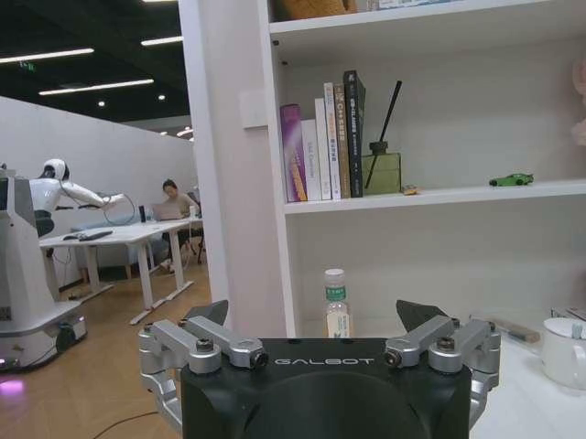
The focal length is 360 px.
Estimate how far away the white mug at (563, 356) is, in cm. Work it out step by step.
Physical size ≈ 11.6 cm
Endpoints: (563, 318), (563, 384)
Size in the image = 384 − 318 = 66 px
Distance = focal length × physical size ÷ size in the image = 360 × 11.6 ÷ 66 = 63.3 cm
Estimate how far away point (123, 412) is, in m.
1.887
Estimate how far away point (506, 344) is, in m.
0.780
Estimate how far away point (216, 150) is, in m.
0.977
